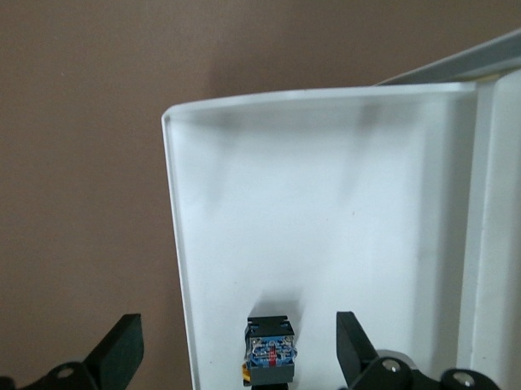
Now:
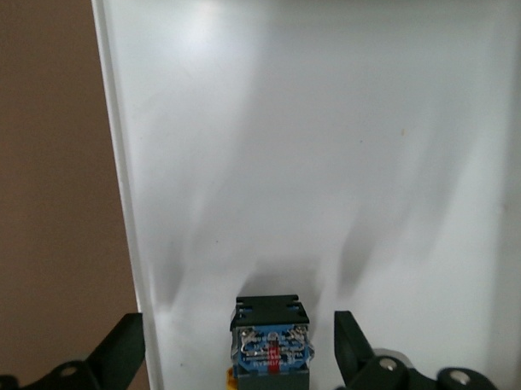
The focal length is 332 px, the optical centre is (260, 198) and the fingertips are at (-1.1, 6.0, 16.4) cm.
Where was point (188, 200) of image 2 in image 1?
[218, 258]
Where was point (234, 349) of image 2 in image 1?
[248, 351]
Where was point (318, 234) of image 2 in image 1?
[300, 277]
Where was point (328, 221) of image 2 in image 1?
[306, 269]
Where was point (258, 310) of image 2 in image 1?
[262, 326]
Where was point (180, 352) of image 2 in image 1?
[210, 354]
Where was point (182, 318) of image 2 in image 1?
[212, 332]
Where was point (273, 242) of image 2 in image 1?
[272, 282]
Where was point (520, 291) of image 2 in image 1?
[431, 310]
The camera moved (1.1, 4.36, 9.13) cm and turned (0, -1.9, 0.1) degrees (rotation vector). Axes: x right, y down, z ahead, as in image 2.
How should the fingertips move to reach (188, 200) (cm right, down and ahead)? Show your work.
Same point in image 1: (218, 258)
Lens distortion: small
Corrected for the turn = (218, 258) rotated by (0, 1.9, -0.1) degrees = (229, 258)
Parallax in y = 258 − 200 = 58 px
Pixels from centre = 258 − 198 = 60 px
Depth = (focal length × move down − pixels from centre × move ahead) / parallax = (332 × 4.36 − 60 × 9.13) / 58 = (1447.52 − 547.8) / 58 = 899.72 / 58 = 15.5 cm
Right of the camera = (x − centre x) × depth / focal length = (188 − 260) × 15.5 / 332 = -3.4 cm
Down from the camera = (y − centre y) × depth / focal length = (200 − 198) × 15.5 / 332 = 0.1 cm
Offset = (right, down, depth) − fingertips = (-3.4, 0.1, 15.5) − (-1.1, 6.0, 16.4) = (-2.3, -5.9, -0.9) cm
Between the fingers? no
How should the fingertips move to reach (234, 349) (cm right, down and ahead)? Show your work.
Same point in image 1: (248, 351)
Lens distortion: small
Corrected for the turn = (248, 351) rotated by (0, 1.9, -0.1) degrees = (259, 351)
Parallax in x = 259 − 234 = 25 px
Pixels from centre = 259 − 260 = -1 px
Depth = (focal length × move right − pixels from centre × move ahead) / parallax = (332 × 1.1 − (-1) × 9.13) / 25 = (365.2 − (-9.13)) / 25 = 374.33 / 25 = 15.0 cm
Right of the camera = (x − centre x) × depth / focal length = (234 − 260) × 15.0 / 332 = -1.2 cm
Down from the camera = (y − centre y) × depth / focal length = (349 − 198) × 15.0 / 332 = 6.8 cm
Offset = (right, down, depth) − fingertips = (-1.2, 6.8, 15.0) − (-1.1, 6.0, 16.4) = (-0.1, 0.8, -1.4) cm
Between the fingers? yes
